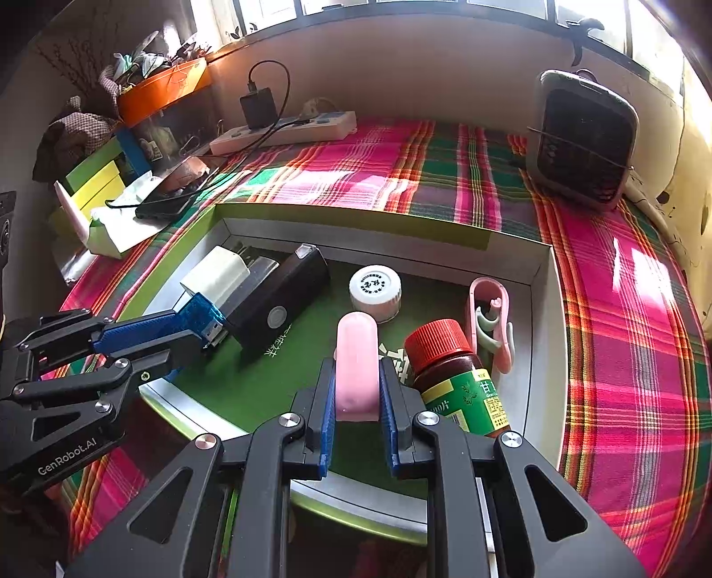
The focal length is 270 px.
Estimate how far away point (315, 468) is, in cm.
6.4
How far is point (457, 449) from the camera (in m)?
0.064
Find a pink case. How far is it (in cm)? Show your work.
Pixel: (357, 334)
Opposite edges: (336, 366), (378, 366)
Size in the image = 378 - 336 = 42 px
True size ~ 1.7 cm
Distance from the camera = focal length * true size / size in the image = 270 * 1.7 / 42 = 10.9 cm
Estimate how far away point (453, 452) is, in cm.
6.3
